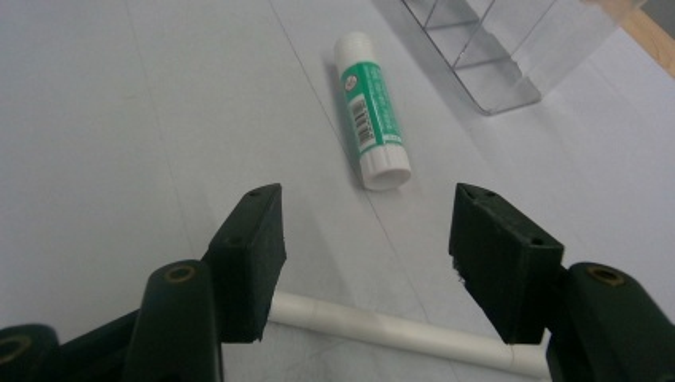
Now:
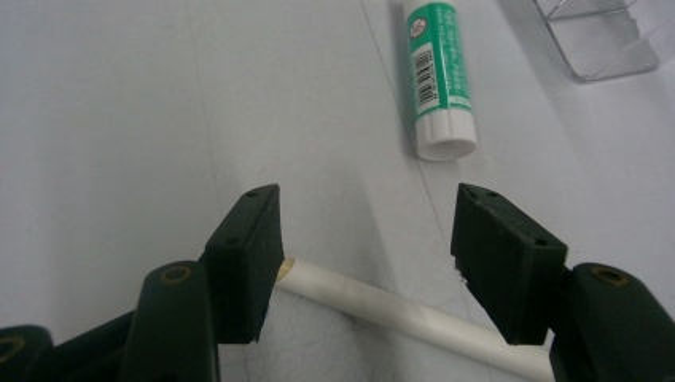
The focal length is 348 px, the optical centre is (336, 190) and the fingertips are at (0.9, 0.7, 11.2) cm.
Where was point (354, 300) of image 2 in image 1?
[327, 319]
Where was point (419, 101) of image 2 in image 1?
[359, 141]
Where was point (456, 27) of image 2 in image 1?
[381, 80]
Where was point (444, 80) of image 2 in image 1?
[378, 122]
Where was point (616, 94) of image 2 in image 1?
[515, 122]
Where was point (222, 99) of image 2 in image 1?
[185, 156]
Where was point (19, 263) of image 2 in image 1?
out of view
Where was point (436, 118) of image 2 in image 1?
[375, 154]
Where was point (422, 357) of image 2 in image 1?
[393, 363]
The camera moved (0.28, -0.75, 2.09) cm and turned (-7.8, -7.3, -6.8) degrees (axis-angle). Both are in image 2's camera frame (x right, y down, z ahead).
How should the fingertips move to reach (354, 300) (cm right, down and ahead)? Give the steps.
Match in image 1: (327, 319)
Lens distortion: small
Corrected for the turn = (327, 319) rotated by (7.8, 7.3, 6.8) degrees = (359, 268)
Parallax in y = 268 - 300 = -32 px
Pixels from centre = 268 - 190 = 78 px
Depth = (focal length * move down - pixels from centre * move ahead) / parallax = (348 * (-0.75) - 78 * 2.09) / (-32) = (-261 - 163.02) / (-32) = -424.02 / (-32) = 13.3 cm
Right of the camera = (x - centre x) * depth / focal length = (354 - 336) * 13.3 / 348 = 0.7 cm
Down from the camera = (y - centre y) * depth / focal length = (300 - 190) * 13.3 / 348 = 4.2 cm
Offset = (right, down, depth) - fingertips = (0.7, 4.2, 13.3) - (0.9, 0.7, 11.2) = (-0.2, 3.5, 2.1) cm
Would the fingertips close on that exact spot? no
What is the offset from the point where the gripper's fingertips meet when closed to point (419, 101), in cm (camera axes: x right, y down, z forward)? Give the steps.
Match in image 1: (359, 141)
Lens distortion: small
Corrected for the turn = (359, 141) rotated by (7.8, 7.3, 6.8) degrees = (414, 96)
Parallax in x = 414 - 419 = -5 px, too small to triangulate
Estimated depth ~ 15.4 cm
Right of the camera = (x - centre x) * depth / focal length = (419 - 336) * 15.4 / 348 = 3.7 cm
Down from the camera = (y - centre y) * depth / focal length = (101 - 190) * 15.4 / 348 = -3.9 cm
Offset = (right, down, depth) - fingertips = (3.7, -3.9, 15.4) - (0.9, 0.7, 11.2) = (2.8, -4.6, 4.2) cm
Would the fingertips close on that exact spot? no
